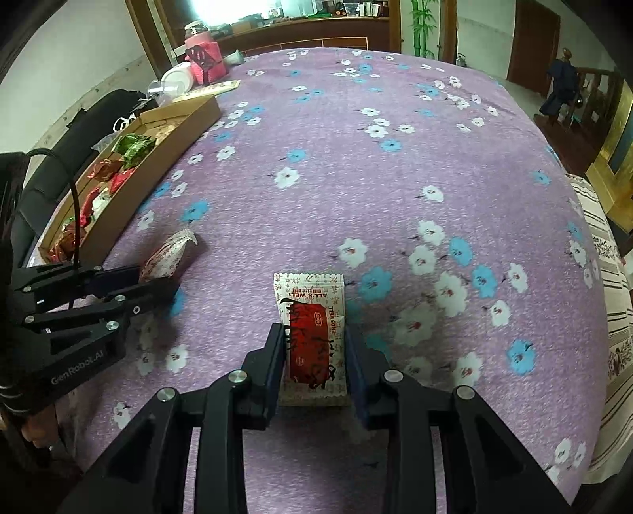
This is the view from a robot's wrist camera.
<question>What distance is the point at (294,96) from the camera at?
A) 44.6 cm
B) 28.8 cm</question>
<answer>B</answer>
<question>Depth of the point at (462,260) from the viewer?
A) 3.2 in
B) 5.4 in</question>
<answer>B</answer>
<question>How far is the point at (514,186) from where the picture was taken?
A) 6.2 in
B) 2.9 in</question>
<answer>A</answer>
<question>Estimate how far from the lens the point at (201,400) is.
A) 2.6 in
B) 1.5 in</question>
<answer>A</answer>
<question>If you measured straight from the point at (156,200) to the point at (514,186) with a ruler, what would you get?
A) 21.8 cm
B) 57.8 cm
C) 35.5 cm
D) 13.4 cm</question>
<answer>C</answer>
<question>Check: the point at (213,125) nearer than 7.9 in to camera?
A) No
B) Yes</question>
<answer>A</answer>
